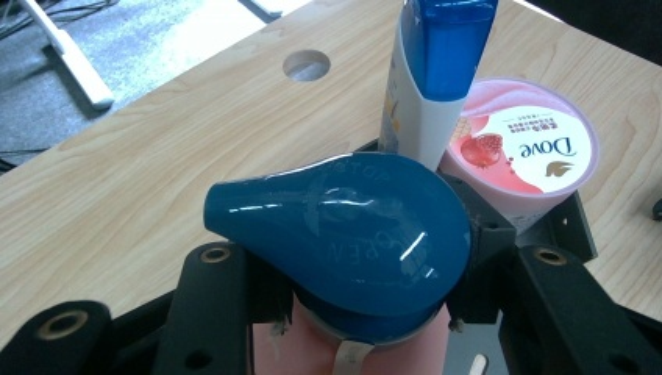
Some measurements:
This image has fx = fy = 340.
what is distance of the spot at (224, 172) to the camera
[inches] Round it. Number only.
11
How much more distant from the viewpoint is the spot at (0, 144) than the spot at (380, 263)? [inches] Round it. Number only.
42
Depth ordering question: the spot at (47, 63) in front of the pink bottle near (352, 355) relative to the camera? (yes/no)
no
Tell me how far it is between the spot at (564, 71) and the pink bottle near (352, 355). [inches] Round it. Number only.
15
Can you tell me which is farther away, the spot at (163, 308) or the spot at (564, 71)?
spot at (564, 71)
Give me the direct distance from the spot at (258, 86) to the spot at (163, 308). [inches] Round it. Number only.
12
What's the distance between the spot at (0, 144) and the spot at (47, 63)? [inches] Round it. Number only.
16
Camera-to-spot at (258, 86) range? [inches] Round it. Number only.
13
